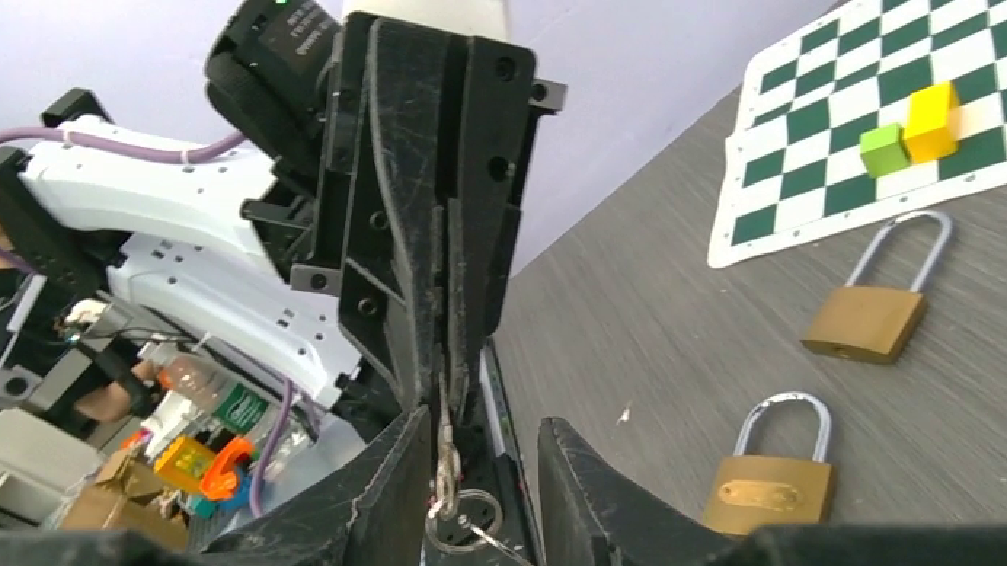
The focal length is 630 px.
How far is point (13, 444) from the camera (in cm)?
356.3
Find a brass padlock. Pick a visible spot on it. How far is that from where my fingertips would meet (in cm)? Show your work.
Where the fingertips would meet: pixel (478, 423), depth ~ 14.9 cm
Brass padlock: pixel (771, 488), depth ~ 34.9 cm
Ahead = object depth - fingertip depth = 34.9 - 14.9 = 20.0 cm
Right of the fingertips ~ 16.0 cm
Down from the fingertips ~ 5.9 cm
Straight-line distance = sqrt(ahead**2 + right**2 + down**2) = sqrt(20.0**2 + 16.0**2 + 5.9**2) = 26.3 cm
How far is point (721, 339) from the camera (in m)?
0.471
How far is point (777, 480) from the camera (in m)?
0.350
